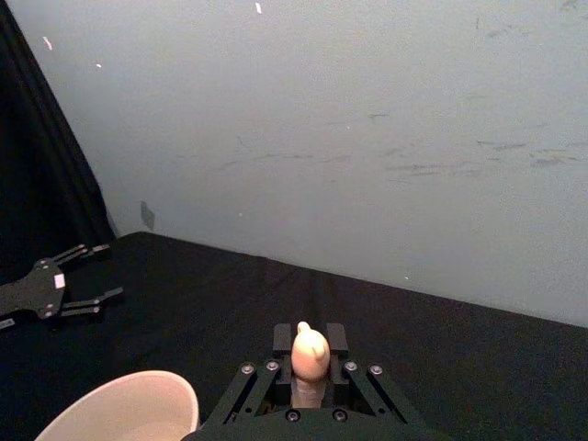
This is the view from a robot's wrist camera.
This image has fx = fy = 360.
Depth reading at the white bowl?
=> It's about 31.0 cm away.
